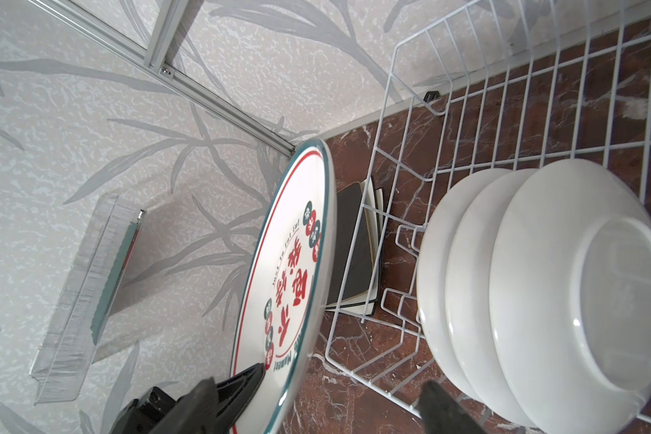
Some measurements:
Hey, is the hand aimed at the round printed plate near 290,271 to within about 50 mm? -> yes
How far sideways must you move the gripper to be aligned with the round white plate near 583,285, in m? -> right 0.172 m
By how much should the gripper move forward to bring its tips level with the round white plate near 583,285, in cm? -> about 7.5 cm
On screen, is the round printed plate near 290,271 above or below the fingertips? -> above
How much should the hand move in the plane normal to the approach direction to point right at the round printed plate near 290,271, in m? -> left 0.016 m / down 0.026 m
